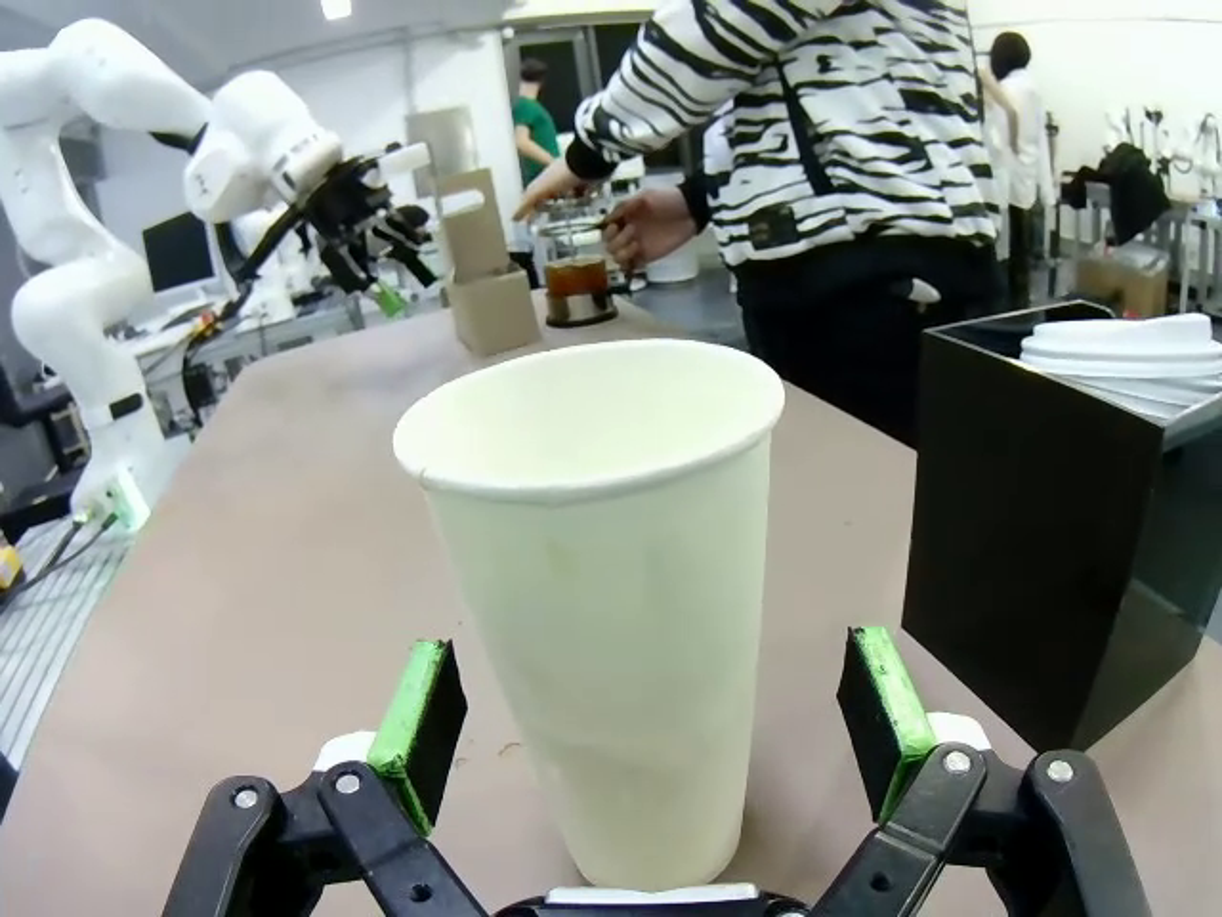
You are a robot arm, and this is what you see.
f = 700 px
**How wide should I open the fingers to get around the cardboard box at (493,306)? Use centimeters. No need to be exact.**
10 cm.

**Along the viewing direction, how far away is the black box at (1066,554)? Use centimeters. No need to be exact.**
19 cm.

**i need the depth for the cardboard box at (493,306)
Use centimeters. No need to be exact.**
82 cm.

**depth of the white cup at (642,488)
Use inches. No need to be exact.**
5 in.

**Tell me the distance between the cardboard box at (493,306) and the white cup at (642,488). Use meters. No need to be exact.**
0.74 m.

